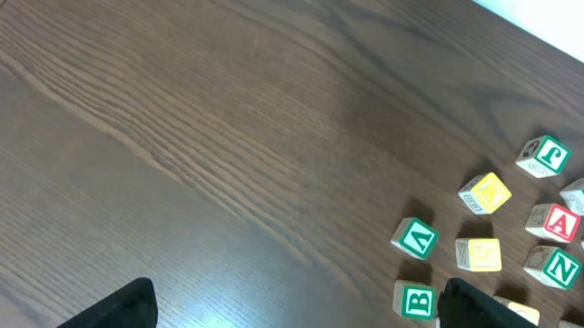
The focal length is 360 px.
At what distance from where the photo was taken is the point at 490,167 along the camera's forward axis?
0.384 meters

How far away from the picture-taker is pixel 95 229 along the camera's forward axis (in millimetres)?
376

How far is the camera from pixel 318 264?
0.369 meters

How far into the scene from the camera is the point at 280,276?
367 millimetres

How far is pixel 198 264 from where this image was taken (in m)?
0.370

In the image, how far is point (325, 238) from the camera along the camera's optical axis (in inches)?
14.68

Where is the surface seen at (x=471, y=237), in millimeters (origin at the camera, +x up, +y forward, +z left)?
(-77, 371, -187)

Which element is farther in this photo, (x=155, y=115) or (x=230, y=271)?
(x=155, y=115)

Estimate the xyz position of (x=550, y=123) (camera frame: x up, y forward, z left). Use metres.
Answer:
(0.044, 0.391, -0.283)

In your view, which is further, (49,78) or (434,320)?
(49,78)

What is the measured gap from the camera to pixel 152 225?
0.377 m

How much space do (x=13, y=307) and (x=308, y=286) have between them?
301 millimetres

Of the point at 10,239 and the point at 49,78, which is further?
the point at 49,78

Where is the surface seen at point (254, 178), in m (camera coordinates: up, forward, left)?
(-0.015, 0.384, 0.040)

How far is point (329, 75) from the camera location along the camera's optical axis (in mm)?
403

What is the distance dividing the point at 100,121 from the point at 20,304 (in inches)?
8.01

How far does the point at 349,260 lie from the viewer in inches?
14.53

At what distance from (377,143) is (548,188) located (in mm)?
189

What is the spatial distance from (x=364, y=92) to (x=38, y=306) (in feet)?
1.334

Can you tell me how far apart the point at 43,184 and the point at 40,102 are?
9.1 cm

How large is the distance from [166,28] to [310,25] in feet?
0.540
